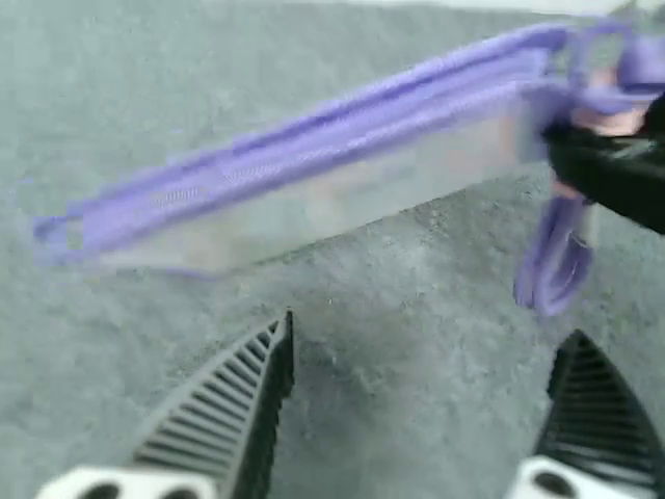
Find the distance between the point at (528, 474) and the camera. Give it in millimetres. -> about 71 mm
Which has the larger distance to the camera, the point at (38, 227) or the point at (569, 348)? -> the point at (38, 227)
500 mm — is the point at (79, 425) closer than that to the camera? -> yes
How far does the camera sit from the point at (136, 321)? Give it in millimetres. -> about 272 mm
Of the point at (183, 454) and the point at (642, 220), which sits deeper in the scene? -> the point at (642, 220)
